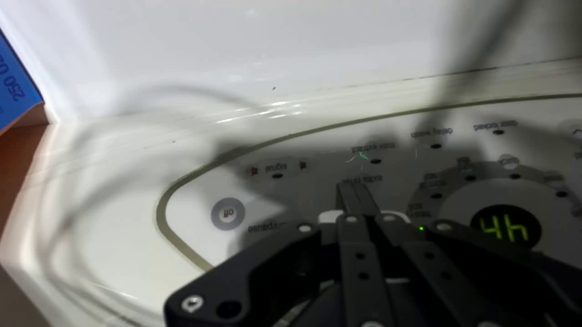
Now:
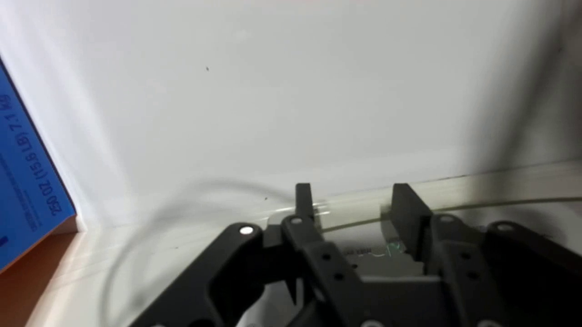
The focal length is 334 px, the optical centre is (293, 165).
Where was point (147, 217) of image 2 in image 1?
[131, 109]
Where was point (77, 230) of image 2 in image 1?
[48, 122]
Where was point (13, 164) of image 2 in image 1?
out of view
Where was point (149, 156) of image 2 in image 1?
[130, 30]
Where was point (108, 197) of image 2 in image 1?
[82, 82]
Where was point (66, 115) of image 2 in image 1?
out of view
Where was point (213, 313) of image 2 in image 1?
on the gripper
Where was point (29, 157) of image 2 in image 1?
out of view
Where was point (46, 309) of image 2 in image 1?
[27, 207]
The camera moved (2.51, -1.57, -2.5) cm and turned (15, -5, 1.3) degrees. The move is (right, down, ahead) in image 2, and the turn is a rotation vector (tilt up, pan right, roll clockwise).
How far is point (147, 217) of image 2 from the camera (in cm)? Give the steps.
Same point in image 1: (131, 109)
Lens distortion: small
Without the rotation = (131, 109) rotated by (-15, 5, -1.3) degrees = (167, 201)
Disparity in x = 167 - 147 = 20 px
Pixels from centre = 167 - 293 = -126 px
Depth = (focal length * move right - pixels from centre * move ahead) / disparity = (334 * 2.51 - (-126) * (-2.5)) / 20 = (838.34 - 315) / 20 = 523.34 / 20 = 26.2 cm
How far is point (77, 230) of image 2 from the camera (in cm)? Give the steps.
Same point in image 1: (48, 122)
Lens distortion: small
Without the rotation = (48, 122) rotated by (-15, 5, -1.3) degrees = (90, 215)
Disparity in y = 215 - 230 = -15 px
Pixels from centre = 215 - 165 = 50 px
Depth = (focal length * move down - pixels from centre * move ahead) / disparity = (334 * (-1.57) - 50 * (-2.5)) / (-15) = (-524.38 - (-125)) / (-15) = -399.38 / (-15) = 26.6 cm
